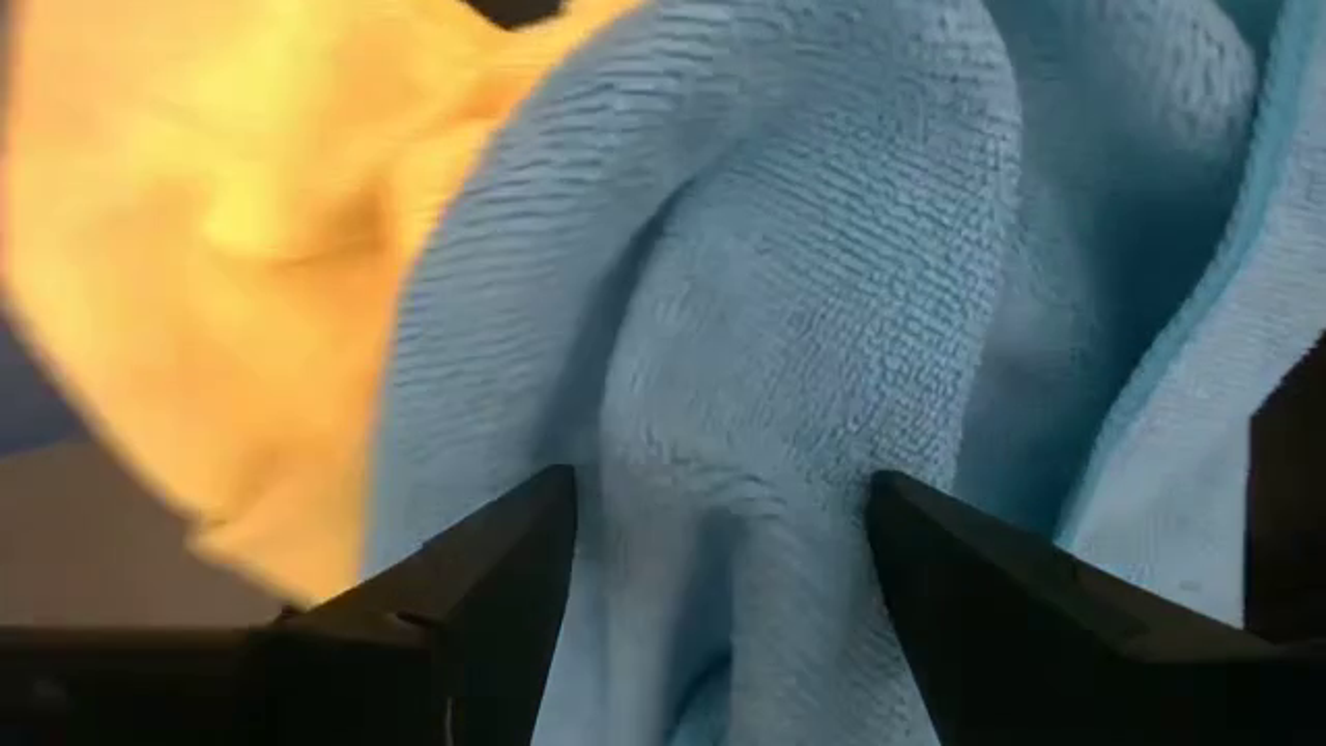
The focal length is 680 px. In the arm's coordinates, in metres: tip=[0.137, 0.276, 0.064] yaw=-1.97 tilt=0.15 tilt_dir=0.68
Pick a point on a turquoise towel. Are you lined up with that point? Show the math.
Turquoise towel: pixel (831, 374)
Spot straight below the gripper: (732, 493)
Error right in the image ≈ 0.014 m
Error up in the image ≈ 0.020 m
Image right, in the arm's axes = (cos(yaw), sin(yaw)) = (cos(-1.97), sin(-1.97)) = (-0.389, -0.921)
Image up, in the arm's axes = (-sin(yaw), cos(yaw)) = (0.921, -0.389)
Move = error right · image right + error up · image up = 0.014 · (-0.389, -0.921) + 0.020 · (0.921, -0.389) = (0.013, -0.021) m
Target = tip + move = (0.137, 0.276) + (0.013, -0.021) = (0.150, 0.255) m
Length of the move = √(0.013² + (-0.021)²) = 0.025 m
Lined up (within 0.02 m)? 0.025 ≥ 0.02, so no
